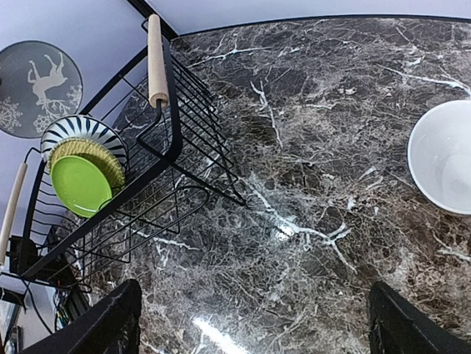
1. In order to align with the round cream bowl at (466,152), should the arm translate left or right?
right
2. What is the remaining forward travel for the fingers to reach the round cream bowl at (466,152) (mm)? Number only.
161
